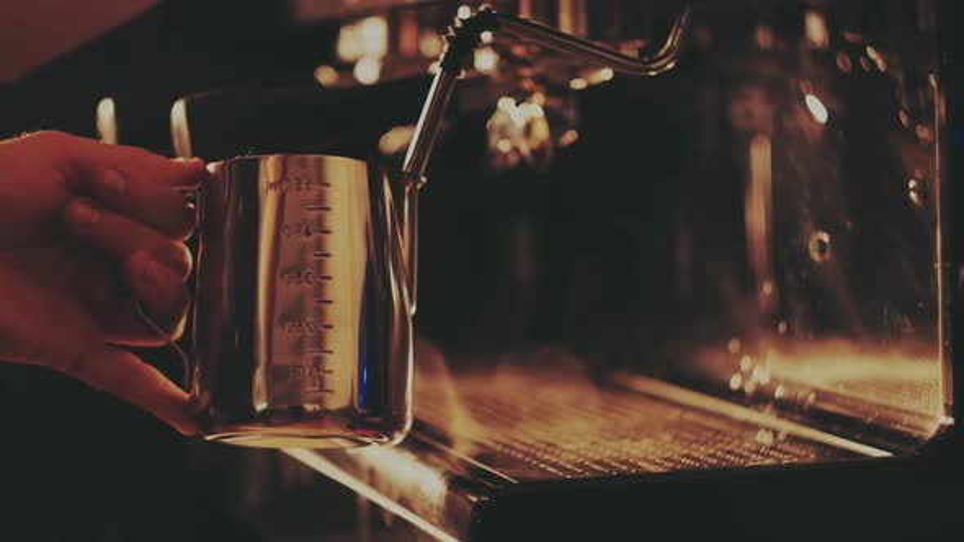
### Give an estimate of the overall length of the milk pitcher handle near (x=151, y=322).
Approximately 3.1 inches

### gripper aperture needed for the stainless steel milk pitcher near (x=303, y=302)?
Approximately 3.1 inches

### What distance is the stainless steel milk pitcher near (x=303, y=302) from the camera at?
Approximately 25.2 inches

